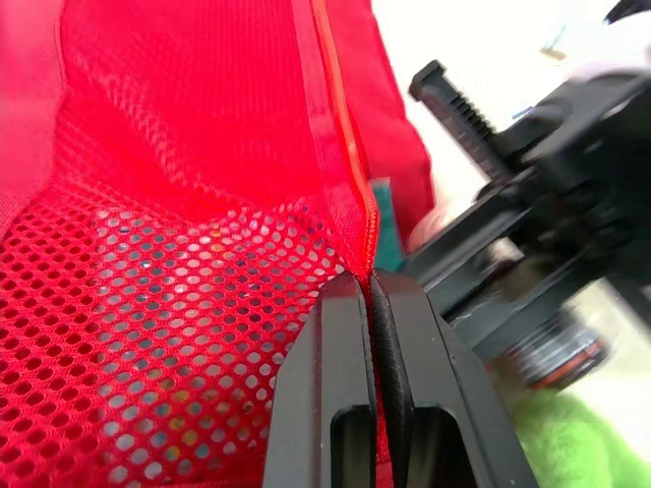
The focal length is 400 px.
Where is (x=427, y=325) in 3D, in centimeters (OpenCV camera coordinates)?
(1.7, 1.4, 7.0)

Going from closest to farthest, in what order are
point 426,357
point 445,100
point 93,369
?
point 426,357 < point 93,369 < point 445,100

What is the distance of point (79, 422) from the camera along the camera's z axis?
8.1 cm

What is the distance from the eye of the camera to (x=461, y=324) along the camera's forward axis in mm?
108

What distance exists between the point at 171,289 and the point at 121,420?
34mm

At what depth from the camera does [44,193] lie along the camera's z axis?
0.391 feet

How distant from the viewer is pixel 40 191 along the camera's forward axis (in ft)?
0.391

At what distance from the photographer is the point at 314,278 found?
109 mm

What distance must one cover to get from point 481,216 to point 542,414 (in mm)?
64

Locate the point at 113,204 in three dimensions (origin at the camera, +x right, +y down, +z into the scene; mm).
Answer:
(-66, -12, 120)

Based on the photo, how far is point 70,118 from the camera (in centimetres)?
13.3

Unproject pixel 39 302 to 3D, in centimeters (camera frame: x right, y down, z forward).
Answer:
(-7.3, 1.4, 9.8)

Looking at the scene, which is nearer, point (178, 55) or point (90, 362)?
point (90, 362)

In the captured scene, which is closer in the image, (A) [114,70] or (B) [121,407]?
(B) [121,407]

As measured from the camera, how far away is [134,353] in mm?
94

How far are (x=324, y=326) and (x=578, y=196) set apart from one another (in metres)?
0.072

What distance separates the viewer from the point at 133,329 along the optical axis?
9.7 cm

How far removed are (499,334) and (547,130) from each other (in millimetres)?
57

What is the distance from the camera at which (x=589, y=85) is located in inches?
4.04

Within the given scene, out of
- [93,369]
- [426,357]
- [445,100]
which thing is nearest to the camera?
[426,357]

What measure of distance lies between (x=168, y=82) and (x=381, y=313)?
0.121 m

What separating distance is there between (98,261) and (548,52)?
0.272 meters

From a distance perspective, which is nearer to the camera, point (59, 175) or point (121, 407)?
point (121, 407)
